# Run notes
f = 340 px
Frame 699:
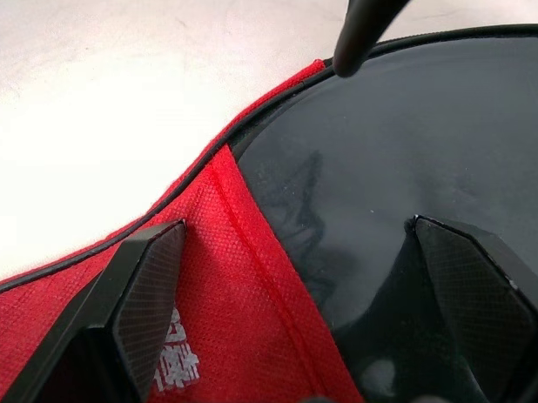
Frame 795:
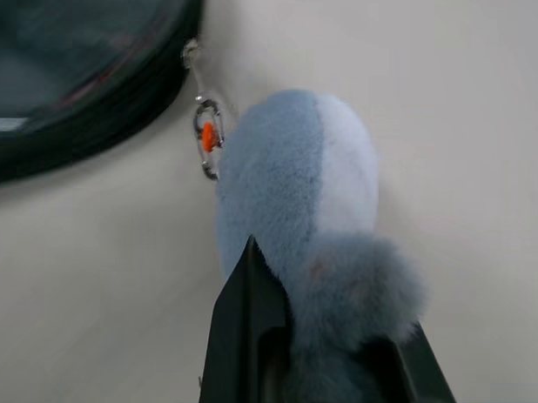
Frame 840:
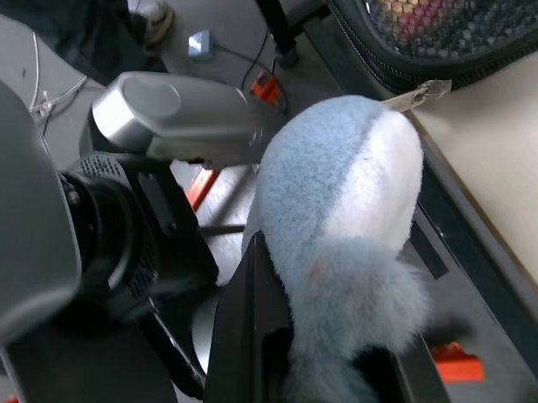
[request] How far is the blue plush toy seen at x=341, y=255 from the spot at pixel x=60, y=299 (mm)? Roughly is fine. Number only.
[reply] 148
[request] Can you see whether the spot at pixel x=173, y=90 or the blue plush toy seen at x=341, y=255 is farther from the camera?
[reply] spot at pixel x=173, y=90
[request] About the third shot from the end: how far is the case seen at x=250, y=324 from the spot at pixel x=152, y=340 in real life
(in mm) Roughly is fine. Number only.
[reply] 25
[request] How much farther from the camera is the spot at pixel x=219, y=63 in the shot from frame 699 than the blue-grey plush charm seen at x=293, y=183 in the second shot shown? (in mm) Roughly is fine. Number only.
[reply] 59
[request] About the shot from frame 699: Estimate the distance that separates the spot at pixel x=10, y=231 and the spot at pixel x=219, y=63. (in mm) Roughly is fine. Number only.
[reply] 96
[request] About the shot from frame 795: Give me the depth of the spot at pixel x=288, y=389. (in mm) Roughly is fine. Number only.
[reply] 61
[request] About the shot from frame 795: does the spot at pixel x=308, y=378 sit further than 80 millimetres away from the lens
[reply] Nope.
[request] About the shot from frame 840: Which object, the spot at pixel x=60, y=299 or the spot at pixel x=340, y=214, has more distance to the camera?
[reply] spot at pixel x=60, y=299
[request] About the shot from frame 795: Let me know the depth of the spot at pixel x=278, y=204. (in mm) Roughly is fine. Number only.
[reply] 80
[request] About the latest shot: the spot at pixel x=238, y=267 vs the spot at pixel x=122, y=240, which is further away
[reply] spot at pixel x=122, y=240
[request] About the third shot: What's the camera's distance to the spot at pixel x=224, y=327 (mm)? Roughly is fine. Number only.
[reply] 66
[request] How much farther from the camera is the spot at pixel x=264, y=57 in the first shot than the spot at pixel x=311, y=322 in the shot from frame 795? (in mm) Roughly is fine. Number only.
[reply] 79
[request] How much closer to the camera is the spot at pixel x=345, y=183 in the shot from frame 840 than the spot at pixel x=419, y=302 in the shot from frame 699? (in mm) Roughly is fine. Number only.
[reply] 25
